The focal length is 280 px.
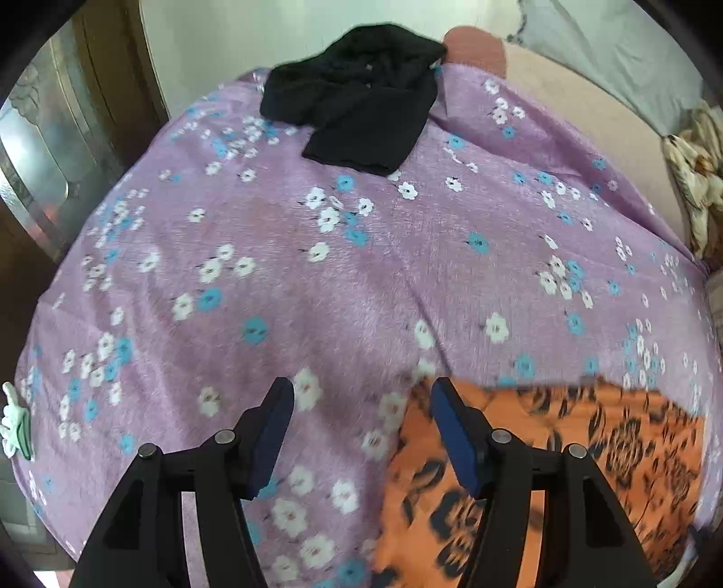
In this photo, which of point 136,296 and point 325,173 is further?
point 325,173

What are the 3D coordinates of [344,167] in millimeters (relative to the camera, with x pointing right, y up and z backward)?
(-19, 158, -279)

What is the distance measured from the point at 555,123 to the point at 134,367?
0.589 m

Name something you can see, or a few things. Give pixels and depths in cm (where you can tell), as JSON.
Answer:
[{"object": "purple bedspread", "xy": [316, 271], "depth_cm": 21.4}, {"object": "pink mattress", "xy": [587, 99]}, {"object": "crumpled black garment", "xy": [361, 99], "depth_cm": 27.6}]

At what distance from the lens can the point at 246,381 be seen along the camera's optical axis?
17.0cm

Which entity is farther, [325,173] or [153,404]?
[325,173]

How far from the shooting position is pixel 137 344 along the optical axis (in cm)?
17.4

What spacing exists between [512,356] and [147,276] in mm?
328

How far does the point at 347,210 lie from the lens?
0.247m

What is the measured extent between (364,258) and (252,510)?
20.2 cm

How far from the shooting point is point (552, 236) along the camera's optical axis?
0.259 metres

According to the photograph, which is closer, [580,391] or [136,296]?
[580,391]

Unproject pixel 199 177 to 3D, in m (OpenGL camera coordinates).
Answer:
(-0.201, 0.165, -0.274)

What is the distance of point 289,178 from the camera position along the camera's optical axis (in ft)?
0.876

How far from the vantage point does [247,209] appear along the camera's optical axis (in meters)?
0.246

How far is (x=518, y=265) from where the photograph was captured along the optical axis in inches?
9.25

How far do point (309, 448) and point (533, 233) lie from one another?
0.298 meters

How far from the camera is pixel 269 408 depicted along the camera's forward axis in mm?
91
